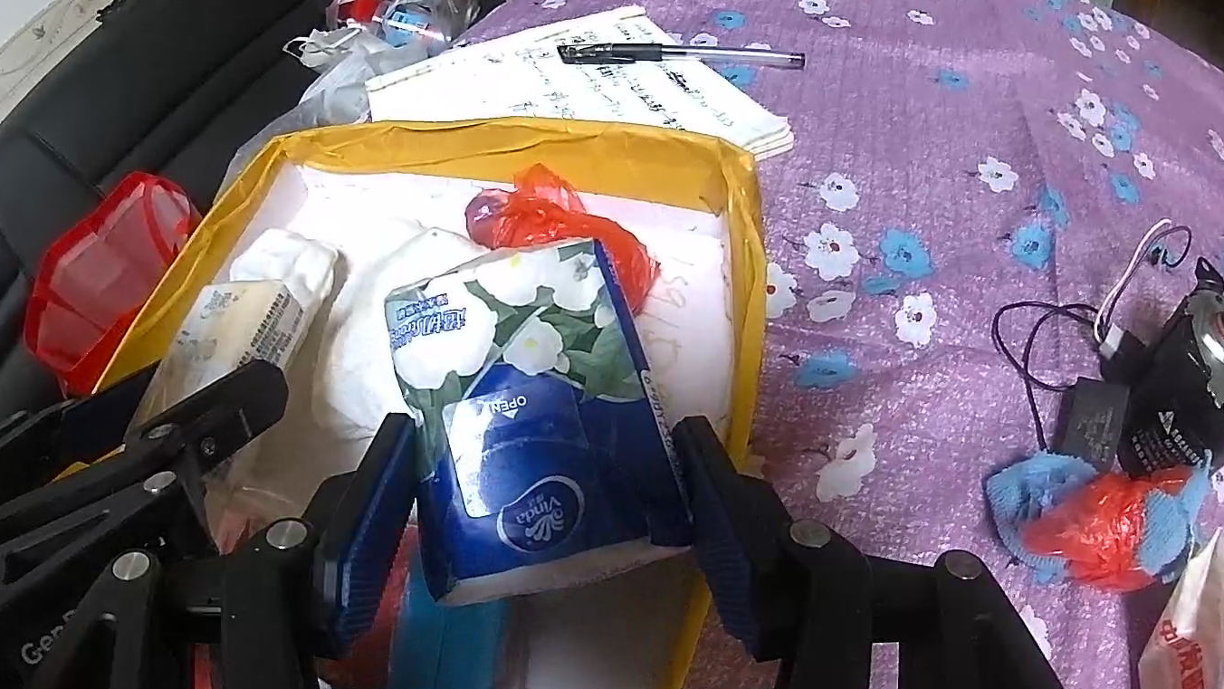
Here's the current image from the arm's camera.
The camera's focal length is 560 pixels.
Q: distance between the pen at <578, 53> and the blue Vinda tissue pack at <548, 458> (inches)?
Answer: roughly 10.6 inches
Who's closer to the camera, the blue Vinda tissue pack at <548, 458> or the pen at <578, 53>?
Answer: the blue Vinda tissue pack
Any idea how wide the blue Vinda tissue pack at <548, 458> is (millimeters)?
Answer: roughly 49 millimeters
